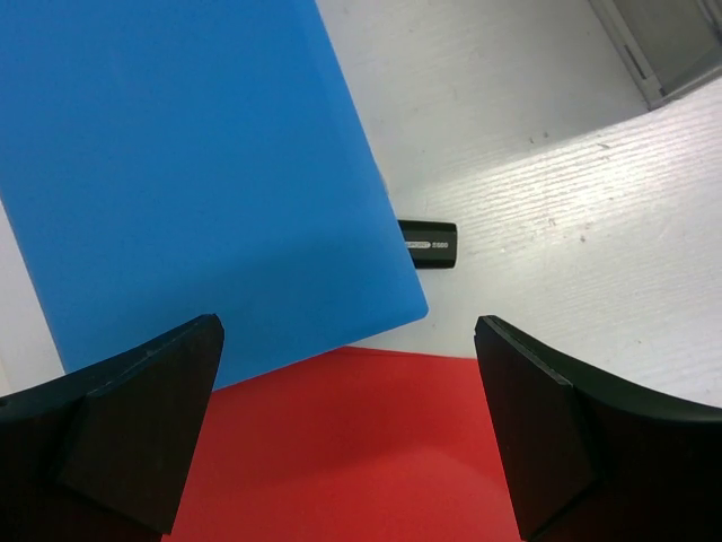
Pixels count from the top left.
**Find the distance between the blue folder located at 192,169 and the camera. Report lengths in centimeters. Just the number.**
23.0

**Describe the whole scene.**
A large flat blue item, like a folder, lies over part of a similar red one on a pale surface. A small black stick with pale lettering pokes out from under the blue item, and the corner of a greyish box shows at the top right. Two dark gripper fingers reach in from the lower left and right.

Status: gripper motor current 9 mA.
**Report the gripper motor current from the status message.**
The gripper motor current is 9 mA.

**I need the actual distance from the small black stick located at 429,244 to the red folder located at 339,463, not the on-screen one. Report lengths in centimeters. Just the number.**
13.2

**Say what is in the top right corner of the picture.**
The corner of a greyish, see-through-looking box.

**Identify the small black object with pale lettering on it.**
Possibly a USB stick.

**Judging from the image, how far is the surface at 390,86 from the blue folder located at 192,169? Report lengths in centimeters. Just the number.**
11.5

